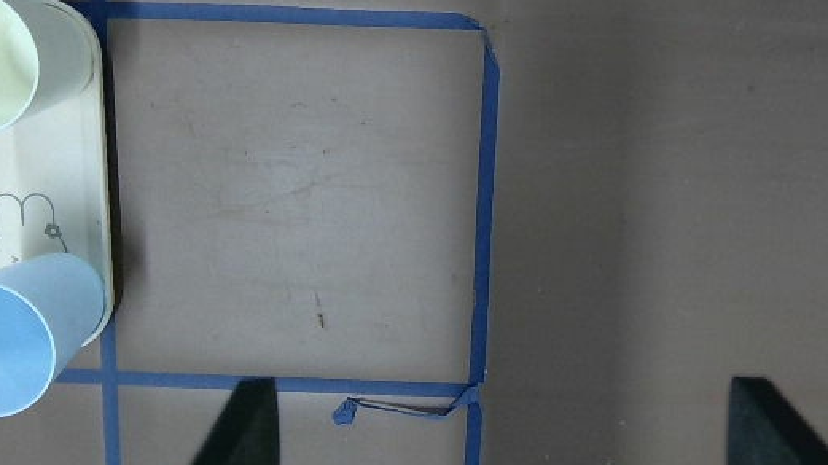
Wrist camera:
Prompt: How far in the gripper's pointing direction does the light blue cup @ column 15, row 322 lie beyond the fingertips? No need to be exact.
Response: 11 inches more.

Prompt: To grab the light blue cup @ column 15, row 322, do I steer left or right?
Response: Should be left.

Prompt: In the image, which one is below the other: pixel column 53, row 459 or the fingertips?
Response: Pixel column 53, row 459 appears below the fingertips in the image.

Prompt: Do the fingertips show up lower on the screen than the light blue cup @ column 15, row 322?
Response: Yes.

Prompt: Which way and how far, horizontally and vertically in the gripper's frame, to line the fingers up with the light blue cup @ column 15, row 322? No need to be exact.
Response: You'd move 11 inches left and 4 inches down.

